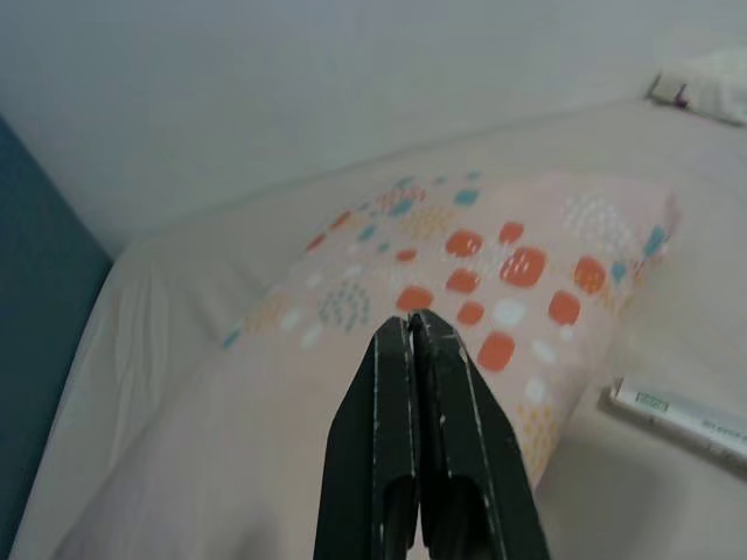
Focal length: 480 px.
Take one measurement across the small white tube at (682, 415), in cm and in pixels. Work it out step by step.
True size: about 3.1 cm
Edge pixels: (676, 434), (688, 400)
Apparent size = sqrt((688 - 676)^2 + (434 - 400)^2) = 36 px
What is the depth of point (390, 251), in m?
0.46
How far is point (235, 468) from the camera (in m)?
0.34
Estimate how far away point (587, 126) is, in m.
0.84
